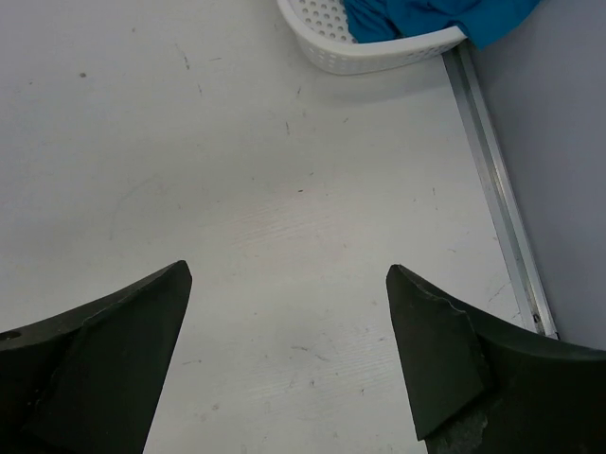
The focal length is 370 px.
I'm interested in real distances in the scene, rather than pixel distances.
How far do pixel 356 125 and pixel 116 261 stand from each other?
0.289 metres

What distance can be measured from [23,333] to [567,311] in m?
0.471

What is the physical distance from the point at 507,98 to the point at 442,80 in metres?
0.074

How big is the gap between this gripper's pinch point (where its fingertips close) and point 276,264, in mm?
235

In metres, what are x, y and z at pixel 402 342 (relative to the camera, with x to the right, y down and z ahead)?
(0.036, 0.039, 0.132)

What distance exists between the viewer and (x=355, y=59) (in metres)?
0.319

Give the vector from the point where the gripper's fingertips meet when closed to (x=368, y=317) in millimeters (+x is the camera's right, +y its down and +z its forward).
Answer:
(73, 70, 230)

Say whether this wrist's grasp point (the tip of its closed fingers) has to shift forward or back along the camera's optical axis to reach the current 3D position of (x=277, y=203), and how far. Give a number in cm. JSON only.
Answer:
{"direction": "forward", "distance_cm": 24.0}

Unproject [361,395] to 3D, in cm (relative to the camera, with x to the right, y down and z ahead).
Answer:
(5.8, 16.5, 37.2)

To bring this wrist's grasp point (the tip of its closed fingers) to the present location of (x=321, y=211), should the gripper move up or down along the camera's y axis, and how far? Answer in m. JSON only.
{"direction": "up", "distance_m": 0.039}

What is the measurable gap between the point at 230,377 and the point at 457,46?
432 mm

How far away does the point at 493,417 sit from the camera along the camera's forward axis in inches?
2.82

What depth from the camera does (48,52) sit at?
39.8 cm

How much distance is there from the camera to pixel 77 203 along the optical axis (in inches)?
15.10

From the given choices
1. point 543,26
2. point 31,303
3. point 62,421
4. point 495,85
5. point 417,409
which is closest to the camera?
point 62,421

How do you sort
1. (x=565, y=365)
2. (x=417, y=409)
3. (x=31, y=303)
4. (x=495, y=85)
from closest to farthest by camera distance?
(x=565, y=365) < (x=417, y=409) < (x=31, y=303) < (x=495, y=85)

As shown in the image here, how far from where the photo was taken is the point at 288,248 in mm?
385

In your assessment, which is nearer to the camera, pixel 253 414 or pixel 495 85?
pixel 253 414

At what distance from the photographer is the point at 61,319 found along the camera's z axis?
0.295ft

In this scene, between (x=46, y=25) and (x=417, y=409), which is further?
(x=46, y=25)

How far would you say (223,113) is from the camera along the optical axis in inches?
15.62

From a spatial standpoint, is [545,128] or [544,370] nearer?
[544,370]

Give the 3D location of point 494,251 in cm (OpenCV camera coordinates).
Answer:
(20.3, 2.0, 39.1)

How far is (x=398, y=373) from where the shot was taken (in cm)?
37.5

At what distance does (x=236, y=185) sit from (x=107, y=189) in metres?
0.135

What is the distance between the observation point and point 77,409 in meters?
0.077

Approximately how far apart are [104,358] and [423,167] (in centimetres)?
36.9
